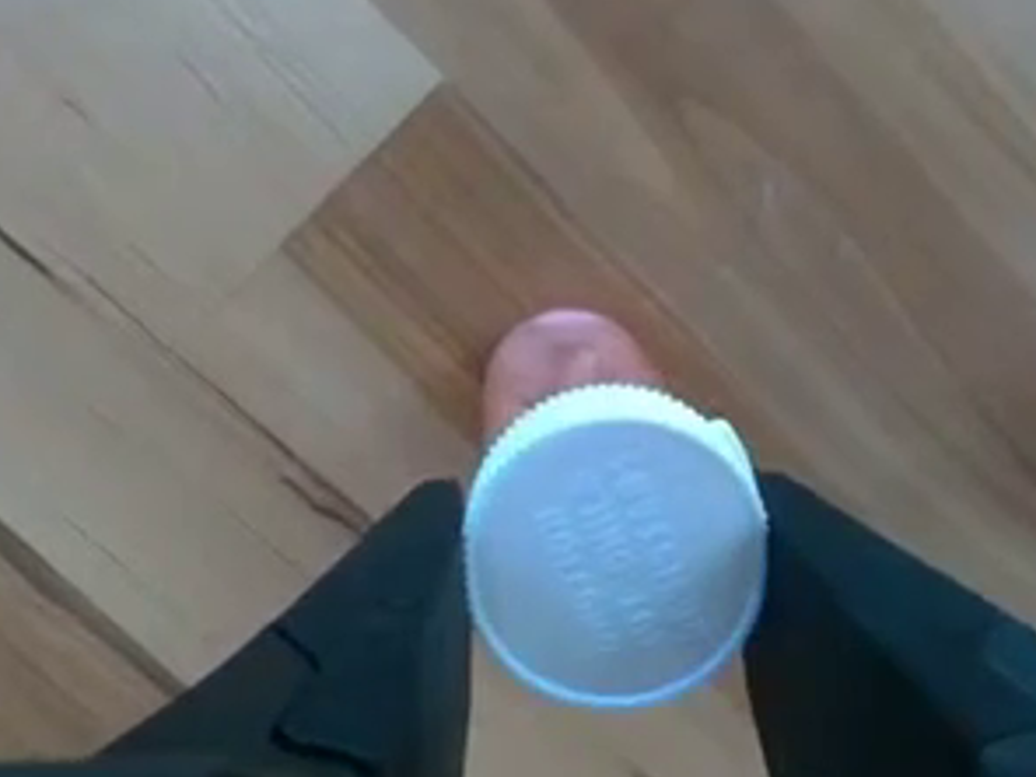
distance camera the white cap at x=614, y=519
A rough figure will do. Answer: Roughly 9 centimetres
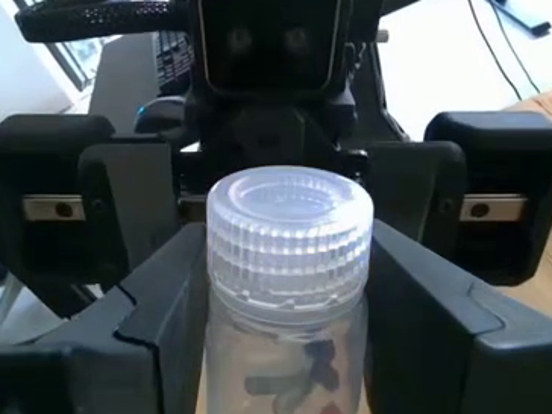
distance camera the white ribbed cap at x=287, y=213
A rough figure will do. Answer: Roughly 9 centimetres
